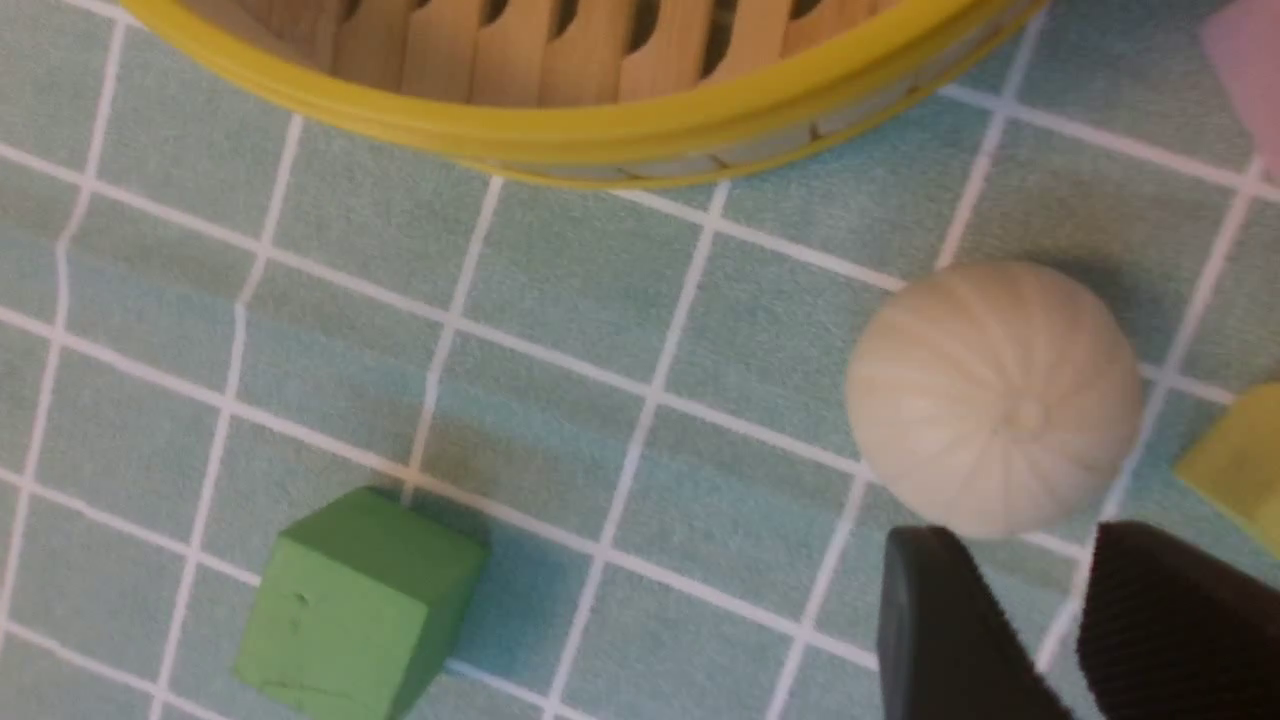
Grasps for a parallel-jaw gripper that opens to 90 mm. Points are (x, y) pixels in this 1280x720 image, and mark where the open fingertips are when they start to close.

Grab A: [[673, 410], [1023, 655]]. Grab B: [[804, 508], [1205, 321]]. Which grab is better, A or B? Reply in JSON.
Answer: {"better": "B", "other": "misses"}

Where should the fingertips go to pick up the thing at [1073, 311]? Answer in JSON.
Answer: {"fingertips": [[848, 517], [1115, 242]]}

